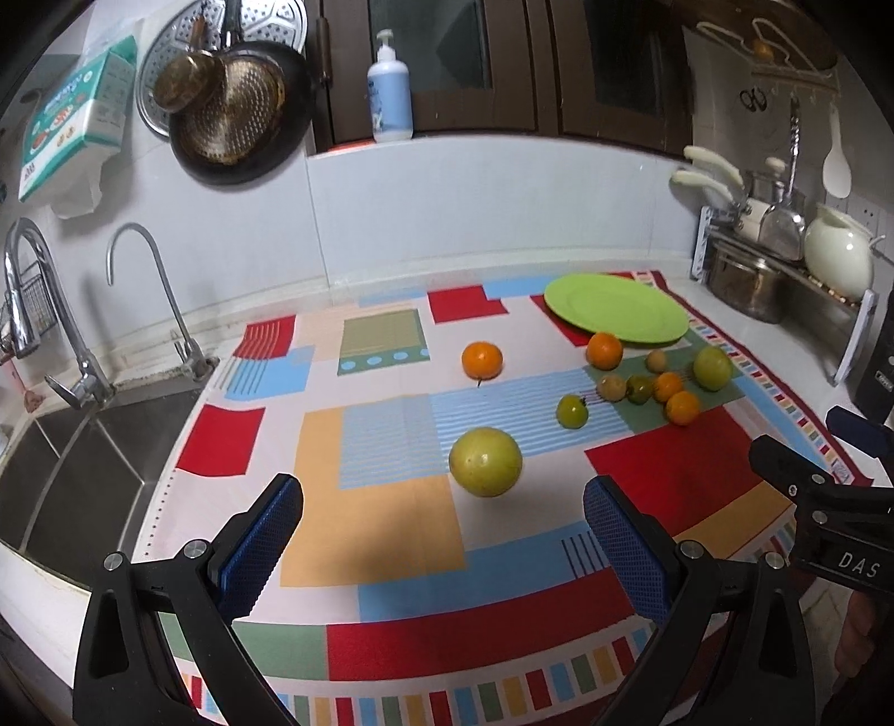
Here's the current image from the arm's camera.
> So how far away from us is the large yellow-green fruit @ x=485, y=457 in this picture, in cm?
21.6 cm.
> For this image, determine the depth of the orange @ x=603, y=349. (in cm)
33.1 cm.
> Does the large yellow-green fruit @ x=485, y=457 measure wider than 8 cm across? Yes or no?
No.
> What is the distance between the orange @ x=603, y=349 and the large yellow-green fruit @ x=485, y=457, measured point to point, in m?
0.199 m.
